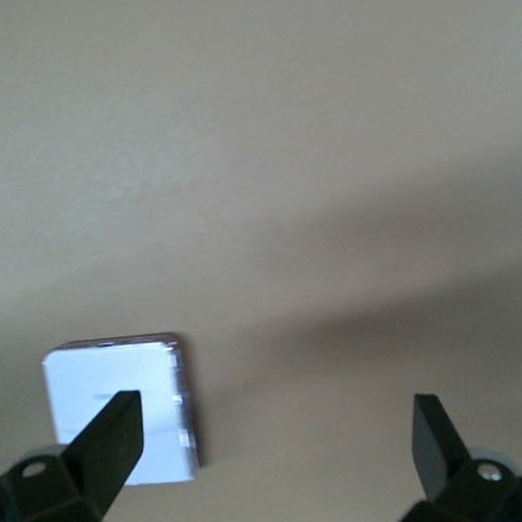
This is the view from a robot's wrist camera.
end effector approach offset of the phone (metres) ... 0.093
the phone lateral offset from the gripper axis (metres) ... left 0.116
